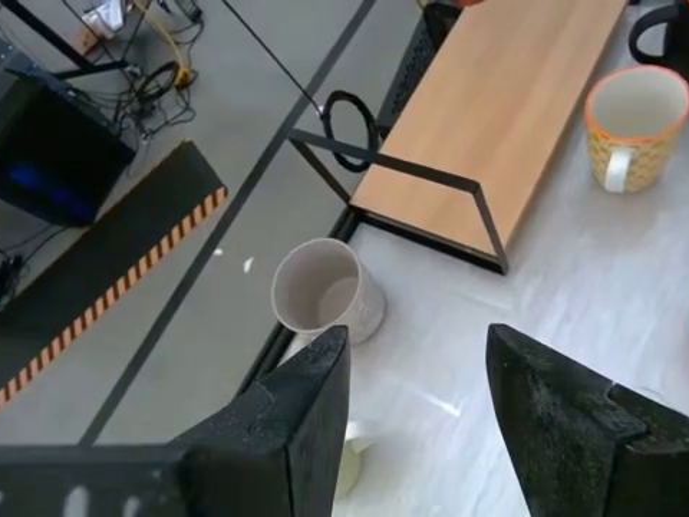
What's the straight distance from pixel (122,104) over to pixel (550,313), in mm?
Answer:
Close to 2623 millimetres.
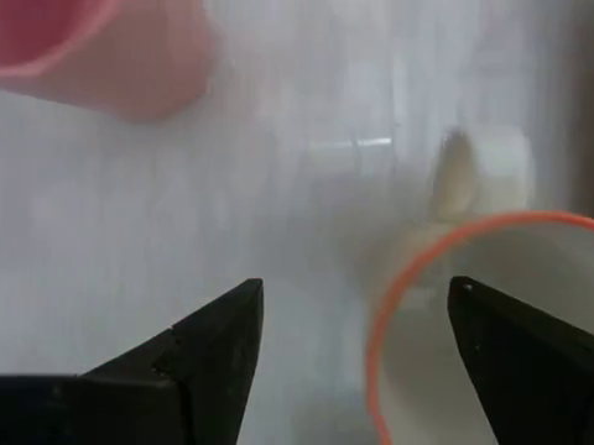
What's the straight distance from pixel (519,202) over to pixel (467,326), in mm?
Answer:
Close to 40 millimetres.
